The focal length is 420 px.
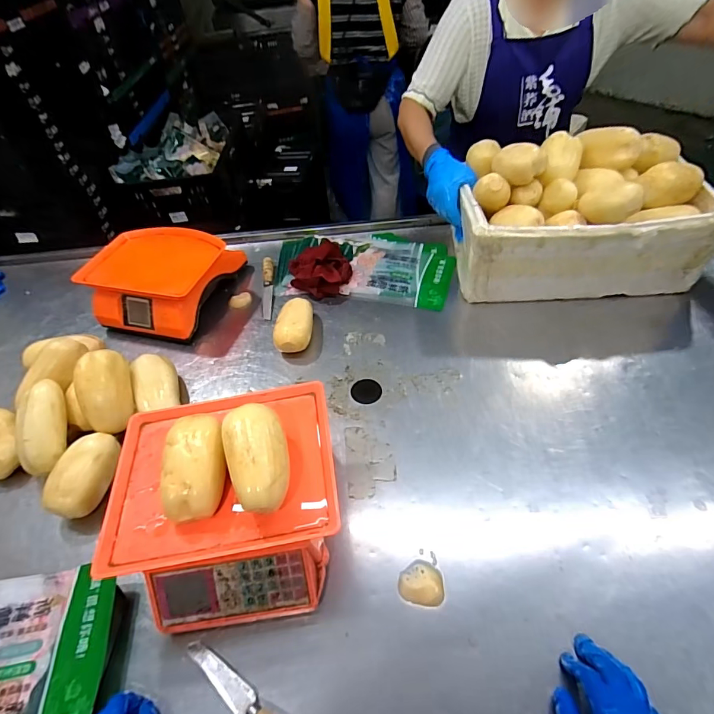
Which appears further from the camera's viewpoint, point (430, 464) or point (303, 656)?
point (430, 464)

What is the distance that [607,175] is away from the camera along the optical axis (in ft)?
2.862

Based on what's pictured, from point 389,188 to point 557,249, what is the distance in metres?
1.665

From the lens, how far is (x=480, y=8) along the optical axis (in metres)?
0.968

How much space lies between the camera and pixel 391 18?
1.804m

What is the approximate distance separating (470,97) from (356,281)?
58.4 cm

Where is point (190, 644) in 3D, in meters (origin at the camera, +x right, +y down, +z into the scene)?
(-0.218, 0.377, 0.553)

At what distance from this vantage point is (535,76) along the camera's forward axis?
105.4cm

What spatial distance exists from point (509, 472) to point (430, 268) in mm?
549

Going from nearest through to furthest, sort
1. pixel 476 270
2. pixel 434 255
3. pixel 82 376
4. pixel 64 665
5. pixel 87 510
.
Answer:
pixel 64 665, pixel 87 510, pixel 82 376, pixel 476 270, pixel 434 255

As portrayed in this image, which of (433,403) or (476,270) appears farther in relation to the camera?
(476,270)

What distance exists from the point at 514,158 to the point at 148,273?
0.810 meters

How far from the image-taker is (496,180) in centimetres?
84.7

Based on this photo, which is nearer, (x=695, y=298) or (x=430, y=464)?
(x=430, y=464)

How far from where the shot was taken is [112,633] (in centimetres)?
56.2

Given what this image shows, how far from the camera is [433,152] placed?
97.3cm

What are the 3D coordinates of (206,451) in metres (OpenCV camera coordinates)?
(-0.193, 0.121, 0.540)

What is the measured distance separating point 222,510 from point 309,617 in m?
0.188

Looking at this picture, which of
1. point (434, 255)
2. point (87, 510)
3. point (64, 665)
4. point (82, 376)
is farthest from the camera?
point (434, 255)

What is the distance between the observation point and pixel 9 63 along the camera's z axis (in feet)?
3.960

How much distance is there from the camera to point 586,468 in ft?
2.211

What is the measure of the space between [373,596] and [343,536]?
3.53 inches

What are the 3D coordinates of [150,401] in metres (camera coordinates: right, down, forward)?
(-0.376, 0.080, 0.768)
